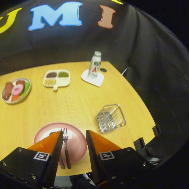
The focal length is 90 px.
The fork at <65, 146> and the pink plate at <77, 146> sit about 4.4 cm from each other.
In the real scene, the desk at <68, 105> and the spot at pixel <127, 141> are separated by 33.8 cm, point to point.
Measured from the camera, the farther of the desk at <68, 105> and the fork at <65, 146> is the desk.
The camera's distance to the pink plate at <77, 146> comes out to 24.7 cm.
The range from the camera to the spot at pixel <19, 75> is 43.5 cm.
